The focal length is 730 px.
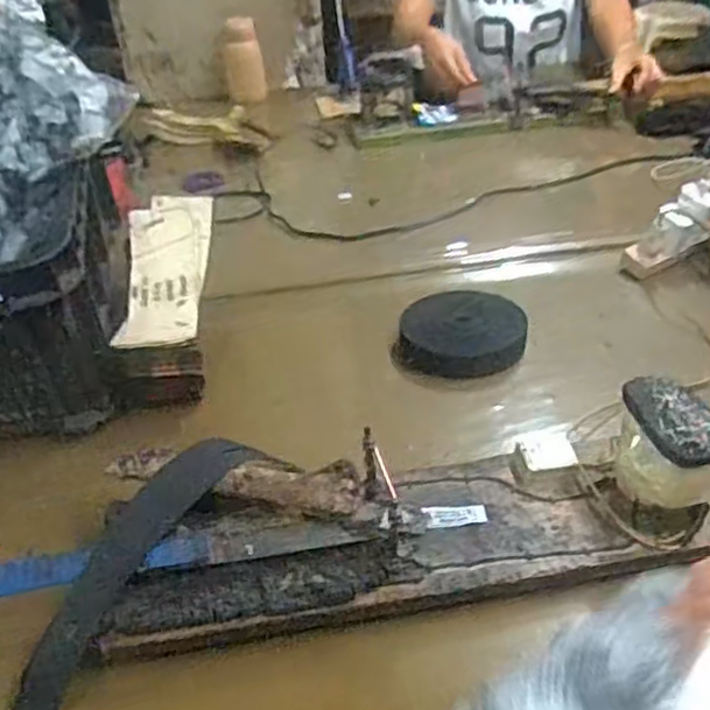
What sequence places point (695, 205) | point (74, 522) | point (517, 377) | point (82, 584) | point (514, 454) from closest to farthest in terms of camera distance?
point (82, 584) → point (514, 454) → point (74, 522) → point (517, 377) → point (695, 205)

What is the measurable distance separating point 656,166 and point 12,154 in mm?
890

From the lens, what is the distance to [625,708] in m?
0.32

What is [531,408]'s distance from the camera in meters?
0.79

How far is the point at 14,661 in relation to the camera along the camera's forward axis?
0.54 m

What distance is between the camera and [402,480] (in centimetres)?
65.2

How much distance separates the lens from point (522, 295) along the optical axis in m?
0.98

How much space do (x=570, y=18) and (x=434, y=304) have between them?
107.0 centimetres

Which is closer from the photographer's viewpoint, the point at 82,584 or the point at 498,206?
the point at 82,584

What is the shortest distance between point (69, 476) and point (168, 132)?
0.83 m

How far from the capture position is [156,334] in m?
0.82

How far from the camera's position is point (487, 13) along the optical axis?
1.70 meters

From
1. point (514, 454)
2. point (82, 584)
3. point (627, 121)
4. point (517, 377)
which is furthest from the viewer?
point (627, 121)

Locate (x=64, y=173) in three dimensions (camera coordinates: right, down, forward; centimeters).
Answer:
(-30.4, -17.1, 86.3)

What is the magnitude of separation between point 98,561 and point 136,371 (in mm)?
292

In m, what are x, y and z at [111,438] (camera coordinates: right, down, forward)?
(-0.256, 0.099, 0.783)

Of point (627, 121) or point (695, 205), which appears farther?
point (627, 121)

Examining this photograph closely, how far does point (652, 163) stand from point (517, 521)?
2.634 feet

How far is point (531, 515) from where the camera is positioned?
0.61 m

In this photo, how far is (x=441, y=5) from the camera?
5.647ft

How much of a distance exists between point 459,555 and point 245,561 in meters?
0.17

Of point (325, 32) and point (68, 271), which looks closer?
point (68, 271)

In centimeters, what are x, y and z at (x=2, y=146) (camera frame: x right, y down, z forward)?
(-35.2, -18.8, 83.2)
